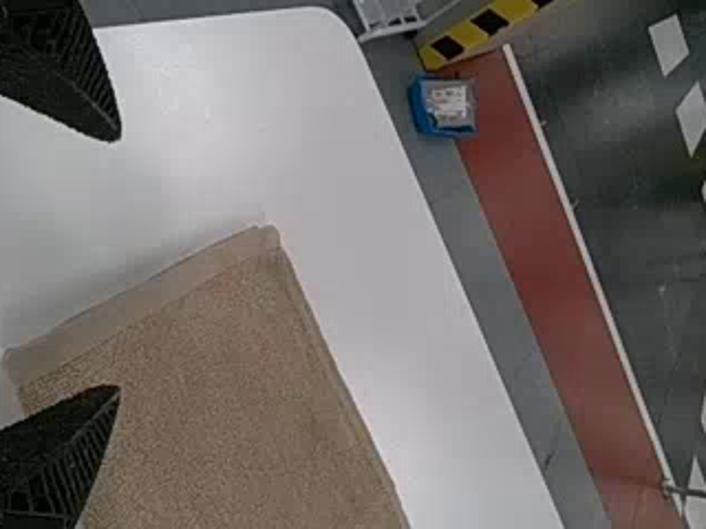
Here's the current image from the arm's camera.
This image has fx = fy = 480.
Judging from the image, how far is the surface at (676, 481) from the surface at (349, 360), in feet? Answer in JSON.
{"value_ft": 12.5}
How far off is the surface at (349, 360) from whoever took this picture, in feet? Answer in JSON.
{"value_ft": 1.1}
Of the surface at (532, 192) and the surface at (539, 78), which lies nearer to the camera? Answer in JSON.
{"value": "surface at (532, 192)"}
Say whether the surface at (210, 272) sits closer to the lens than the surface at (574, 23) does. Answer in JSON.
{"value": true}
Determine whether the surface at (541, 93) is positioned at a distance of less than 7 ft from the camera. Answer in JSON.
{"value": false}
If I'm looking through this camera, how far away is the surface at (676, 481), in feet? Answer in JSON.
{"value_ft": 10.7}
The surface at (574, 23) to the surface at (210, 272), how far, in feet? Answer in JSON.
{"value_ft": 14.1}
